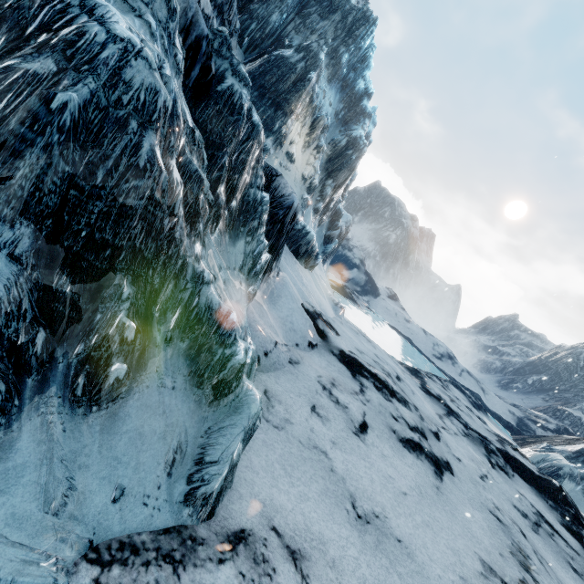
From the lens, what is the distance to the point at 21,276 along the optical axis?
183 centimetres

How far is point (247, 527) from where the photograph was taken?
10.3 feet

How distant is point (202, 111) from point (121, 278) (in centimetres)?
322

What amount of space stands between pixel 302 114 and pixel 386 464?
620 inches

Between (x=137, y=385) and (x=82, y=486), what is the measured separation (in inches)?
31.6

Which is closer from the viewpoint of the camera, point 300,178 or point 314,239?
point 314,239

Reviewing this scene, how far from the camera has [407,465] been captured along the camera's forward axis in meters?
7.04

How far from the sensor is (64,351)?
7.04 feet

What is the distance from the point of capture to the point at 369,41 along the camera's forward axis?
57.0ft

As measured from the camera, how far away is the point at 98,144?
198 cm

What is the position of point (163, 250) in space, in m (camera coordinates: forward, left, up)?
(2.83, 1.24, 0.40)

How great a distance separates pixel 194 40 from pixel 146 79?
2.86 metres

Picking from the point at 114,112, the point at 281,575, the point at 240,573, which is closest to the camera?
the point at 114,112

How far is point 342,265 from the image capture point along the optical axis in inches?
1945

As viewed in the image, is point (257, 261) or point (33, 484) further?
point (257, 261)

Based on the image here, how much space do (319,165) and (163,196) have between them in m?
17.0

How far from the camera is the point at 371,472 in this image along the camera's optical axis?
5.73 m

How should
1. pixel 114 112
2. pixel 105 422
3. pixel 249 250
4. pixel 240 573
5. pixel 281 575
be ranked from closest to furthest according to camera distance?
1. pixel 114 112
2. pixel 105 422
3. pixel 240 573
4. pixel 281 575
5. pixel 249 250

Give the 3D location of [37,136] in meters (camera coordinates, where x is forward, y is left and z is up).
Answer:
(1.73, 1.51, 0.92)

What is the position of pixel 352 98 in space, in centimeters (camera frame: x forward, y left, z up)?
(1827, -380, 1213)

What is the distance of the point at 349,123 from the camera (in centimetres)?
1875

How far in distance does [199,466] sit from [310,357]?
573 centimetres

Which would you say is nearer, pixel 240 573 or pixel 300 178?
pixel 240 573
